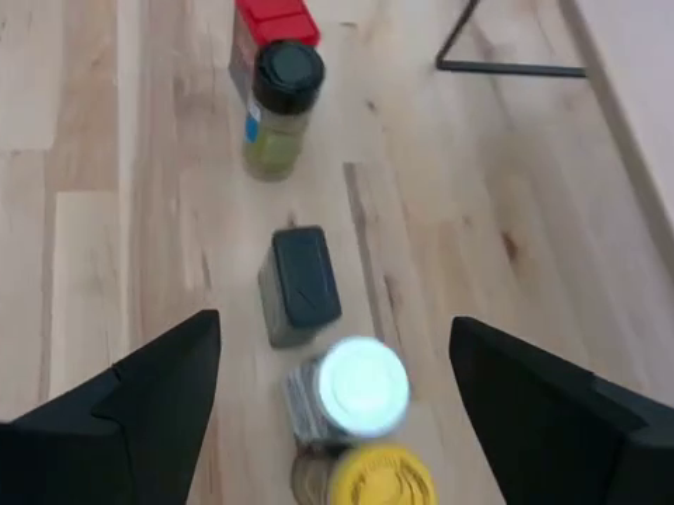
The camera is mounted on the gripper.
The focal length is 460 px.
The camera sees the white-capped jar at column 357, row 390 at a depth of 8.5 inches.
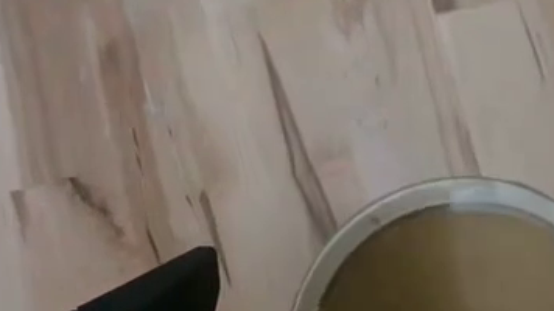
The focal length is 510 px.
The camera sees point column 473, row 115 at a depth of 7.5 inches.
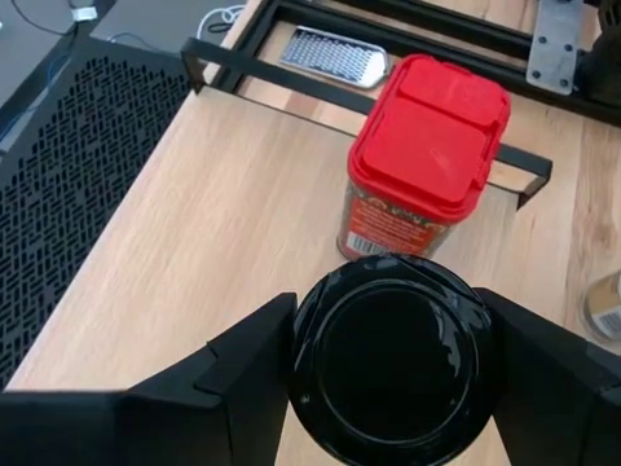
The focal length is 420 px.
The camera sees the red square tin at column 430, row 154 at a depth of 5.7 inches.
